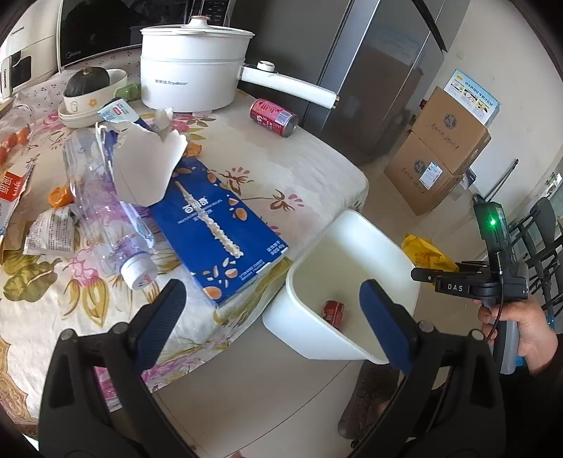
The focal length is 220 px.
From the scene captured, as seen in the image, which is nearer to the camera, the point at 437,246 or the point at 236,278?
the point at 236,278

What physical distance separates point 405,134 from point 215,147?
1249 millimetres

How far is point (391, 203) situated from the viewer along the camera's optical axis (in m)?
0.921

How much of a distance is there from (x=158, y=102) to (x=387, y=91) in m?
0.711

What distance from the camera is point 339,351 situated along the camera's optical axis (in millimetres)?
282

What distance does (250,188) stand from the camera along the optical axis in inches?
11.27

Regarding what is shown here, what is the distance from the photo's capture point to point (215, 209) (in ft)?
0.713

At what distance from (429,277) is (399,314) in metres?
0.217

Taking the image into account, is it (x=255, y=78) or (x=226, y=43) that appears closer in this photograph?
(x=226, y=43)

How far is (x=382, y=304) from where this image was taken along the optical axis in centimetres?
8.2

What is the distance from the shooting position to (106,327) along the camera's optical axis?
5.41 inches

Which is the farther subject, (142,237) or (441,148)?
(441,148)

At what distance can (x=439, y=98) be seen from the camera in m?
0.666

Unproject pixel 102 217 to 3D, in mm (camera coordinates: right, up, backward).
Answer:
(-202, 5, -200)

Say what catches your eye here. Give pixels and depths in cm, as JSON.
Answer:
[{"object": "plastic bottle", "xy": [109, 211], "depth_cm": 20.7}, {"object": "blue box", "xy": [218, 229], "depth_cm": 20.3}]

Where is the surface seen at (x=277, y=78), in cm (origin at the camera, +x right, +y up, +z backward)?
(1.0, 28.1, -35.9)

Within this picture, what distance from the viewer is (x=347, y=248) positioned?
1.433 feet

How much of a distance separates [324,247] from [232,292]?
1.092ft
